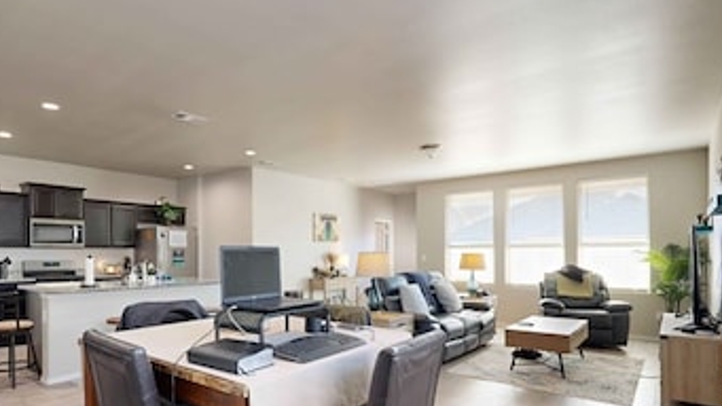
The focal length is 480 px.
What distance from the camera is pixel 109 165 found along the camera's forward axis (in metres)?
6.97

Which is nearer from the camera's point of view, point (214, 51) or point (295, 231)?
point (214, 51)

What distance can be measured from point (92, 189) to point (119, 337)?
20.0ft

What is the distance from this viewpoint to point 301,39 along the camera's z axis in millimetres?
3127

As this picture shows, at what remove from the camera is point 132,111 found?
4.34 metres

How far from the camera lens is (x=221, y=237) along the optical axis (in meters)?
7.61

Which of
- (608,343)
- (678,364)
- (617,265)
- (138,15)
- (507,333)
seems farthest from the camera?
(617,265)

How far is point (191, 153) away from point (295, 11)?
3991 mm

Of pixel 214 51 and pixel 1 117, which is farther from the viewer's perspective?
pixel 1 117

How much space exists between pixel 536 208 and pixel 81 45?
705cm

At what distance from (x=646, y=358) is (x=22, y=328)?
21.9 feet

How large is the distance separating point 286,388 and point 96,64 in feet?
9.60

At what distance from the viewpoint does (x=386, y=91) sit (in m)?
4.19

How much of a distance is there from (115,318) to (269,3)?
3582 millimetres

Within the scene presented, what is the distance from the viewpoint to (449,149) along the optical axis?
21.1 feet

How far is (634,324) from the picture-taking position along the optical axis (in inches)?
288

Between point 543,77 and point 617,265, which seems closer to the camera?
point 543,77

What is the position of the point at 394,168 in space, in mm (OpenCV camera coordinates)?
(429, -490, 7737)

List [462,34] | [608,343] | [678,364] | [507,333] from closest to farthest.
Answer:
[462,34]
[678,364]
[507,333]
[608,343]

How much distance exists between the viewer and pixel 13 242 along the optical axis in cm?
579

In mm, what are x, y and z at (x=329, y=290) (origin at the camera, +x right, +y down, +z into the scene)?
(-640, 1589, 8285)

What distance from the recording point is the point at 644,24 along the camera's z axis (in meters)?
3.27

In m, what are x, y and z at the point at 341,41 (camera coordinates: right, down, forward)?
(-0.17, -1.01, 3.19)
